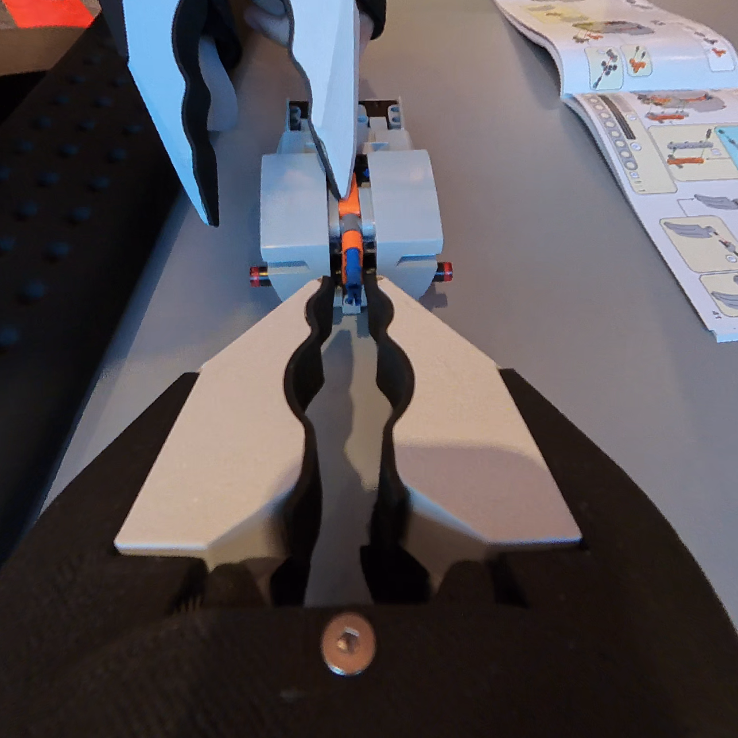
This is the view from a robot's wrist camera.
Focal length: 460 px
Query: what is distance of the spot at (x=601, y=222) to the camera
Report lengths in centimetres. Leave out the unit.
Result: 23.5
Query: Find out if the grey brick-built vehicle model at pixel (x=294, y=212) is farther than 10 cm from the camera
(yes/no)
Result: Yes
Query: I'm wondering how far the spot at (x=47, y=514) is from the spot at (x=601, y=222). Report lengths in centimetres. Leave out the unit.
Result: 25.4
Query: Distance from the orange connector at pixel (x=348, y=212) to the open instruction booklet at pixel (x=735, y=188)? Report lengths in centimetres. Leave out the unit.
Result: 22.6
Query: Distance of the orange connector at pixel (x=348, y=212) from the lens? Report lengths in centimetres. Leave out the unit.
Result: 16.2
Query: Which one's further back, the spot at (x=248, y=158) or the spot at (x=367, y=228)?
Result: spot at (x=248, y=158)
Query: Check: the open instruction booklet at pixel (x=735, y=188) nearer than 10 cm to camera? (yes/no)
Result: No
